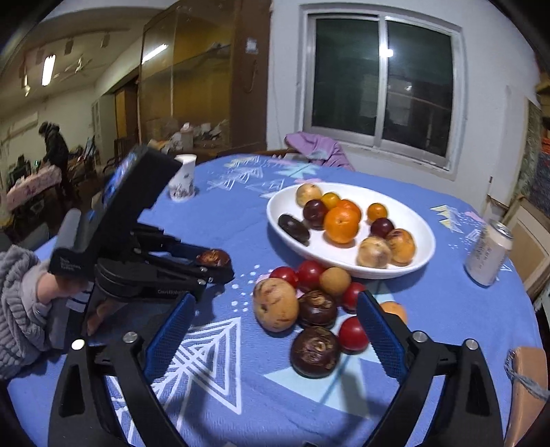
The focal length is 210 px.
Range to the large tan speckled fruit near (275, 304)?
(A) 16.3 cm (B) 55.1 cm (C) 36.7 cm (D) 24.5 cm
A
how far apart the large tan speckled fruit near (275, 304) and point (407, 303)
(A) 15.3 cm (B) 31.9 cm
A
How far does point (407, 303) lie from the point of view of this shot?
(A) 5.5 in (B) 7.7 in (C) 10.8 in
B
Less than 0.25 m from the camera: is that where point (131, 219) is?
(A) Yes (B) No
A
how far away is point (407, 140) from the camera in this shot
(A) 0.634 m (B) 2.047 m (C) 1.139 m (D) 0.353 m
C
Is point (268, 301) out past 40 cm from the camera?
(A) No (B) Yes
A
